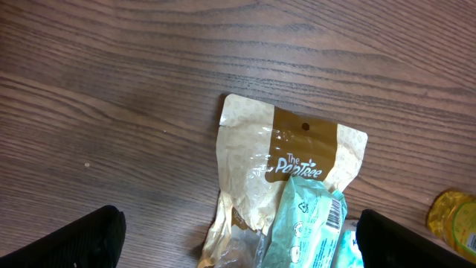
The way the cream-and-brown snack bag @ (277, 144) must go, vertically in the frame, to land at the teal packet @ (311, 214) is down.
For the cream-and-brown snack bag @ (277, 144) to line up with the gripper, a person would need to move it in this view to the left.
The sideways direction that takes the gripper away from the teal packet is left.
